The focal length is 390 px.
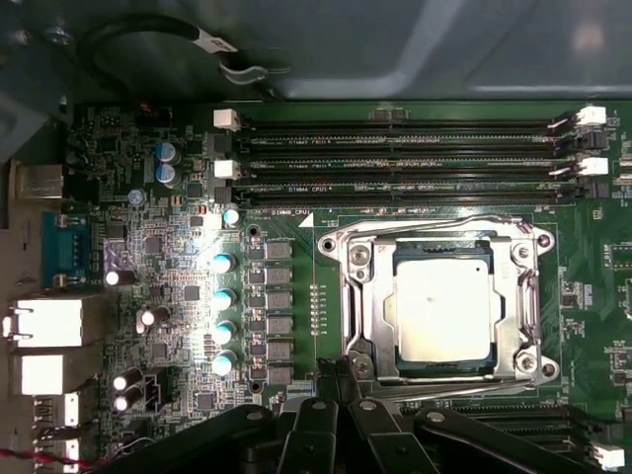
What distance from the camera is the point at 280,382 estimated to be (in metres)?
0.16

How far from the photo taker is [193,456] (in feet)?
0.27

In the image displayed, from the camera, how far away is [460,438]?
0.313 feet

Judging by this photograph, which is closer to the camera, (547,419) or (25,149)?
(25,149)

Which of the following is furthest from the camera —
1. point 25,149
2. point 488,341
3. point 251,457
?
point 488,341

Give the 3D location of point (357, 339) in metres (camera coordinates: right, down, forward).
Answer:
(0.019, 0.040, 0.165)

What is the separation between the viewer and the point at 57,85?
0.413 ft

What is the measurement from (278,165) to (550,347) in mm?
144

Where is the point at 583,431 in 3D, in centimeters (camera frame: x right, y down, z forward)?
(11.0, 7.7, 15.9)

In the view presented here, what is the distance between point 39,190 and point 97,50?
5.6 cm

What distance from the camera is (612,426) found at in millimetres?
152

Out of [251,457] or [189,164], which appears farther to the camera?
[189,164]

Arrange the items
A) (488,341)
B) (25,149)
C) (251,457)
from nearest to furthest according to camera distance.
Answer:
(251,457), (25,149), (488,341)

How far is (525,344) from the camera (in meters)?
0.17

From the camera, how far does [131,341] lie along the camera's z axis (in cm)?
16.8

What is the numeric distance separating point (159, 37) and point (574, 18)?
0.422ft

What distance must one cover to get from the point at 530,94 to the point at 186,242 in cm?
16.4

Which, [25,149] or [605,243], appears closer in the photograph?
[25,149]

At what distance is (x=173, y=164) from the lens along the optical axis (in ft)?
0.55

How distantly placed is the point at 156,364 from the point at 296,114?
12.5 centimetres

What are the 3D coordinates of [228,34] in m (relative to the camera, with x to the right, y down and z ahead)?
(-0.029, -0.070, 0.130)

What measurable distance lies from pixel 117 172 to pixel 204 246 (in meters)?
0.05

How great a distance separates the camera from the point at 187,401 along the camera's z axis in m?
0.17
